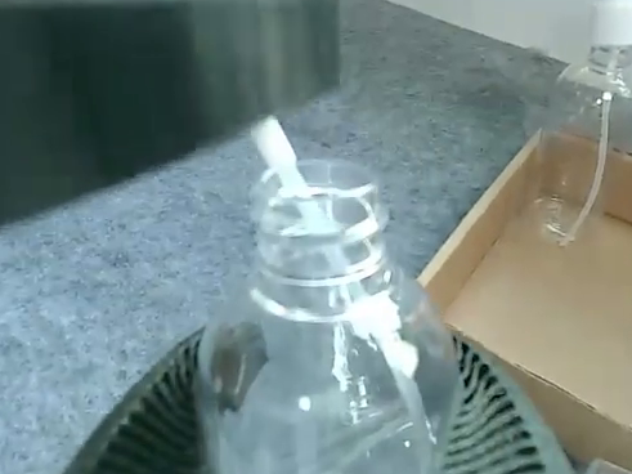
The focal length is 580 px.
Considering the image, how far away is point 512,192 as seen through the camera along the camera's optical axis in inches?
11.76

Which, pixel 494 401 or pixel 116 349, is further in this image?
pixel 116 349

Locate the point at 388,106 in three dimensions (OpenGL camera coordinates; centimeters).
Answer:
(5.2, 9.4, -41.4)

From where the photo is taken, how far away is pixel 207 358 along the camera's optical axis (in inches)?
3.91

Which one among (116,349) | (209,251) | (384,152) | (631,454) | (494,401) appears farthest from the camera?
(384,152)

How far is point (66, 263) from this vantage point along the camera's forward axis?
1.043ft

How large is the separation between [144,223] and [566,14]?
0.345 meters

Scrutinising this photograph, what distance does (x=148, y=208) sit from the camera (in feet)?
1.136

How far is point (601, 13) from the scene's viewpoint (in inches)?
9.27

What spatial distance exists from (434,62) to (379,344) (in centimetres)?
41.1

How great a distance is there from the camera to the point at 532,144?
0.308 meters

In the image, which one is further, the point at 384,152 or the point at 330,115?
the point at 330,115

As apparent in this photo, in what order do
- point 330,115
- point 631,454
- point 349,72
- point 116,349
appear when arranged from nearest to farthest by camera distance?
point 631,454
point 116,349
point 330,115
point 349,72

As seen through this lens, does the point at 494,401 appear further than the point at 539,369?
No

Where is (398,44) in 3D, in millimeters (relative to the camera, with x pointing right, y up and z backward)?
(69, 162, -481)

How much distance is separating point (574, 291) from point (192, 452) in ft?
0.800

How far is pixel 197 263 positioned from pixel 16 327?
0.088 meters

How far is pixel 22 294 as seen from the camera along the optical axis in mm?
304

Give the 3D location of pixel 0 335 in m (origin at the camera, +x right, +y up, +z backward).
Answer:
(-0.147, -0.046, -0.285)

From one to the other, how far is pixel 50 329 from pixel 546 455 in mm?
260

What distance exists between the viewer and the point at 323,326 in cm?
8.4

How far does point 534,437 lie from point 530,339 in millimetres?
196

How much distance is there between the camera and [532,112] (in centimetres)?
40.1
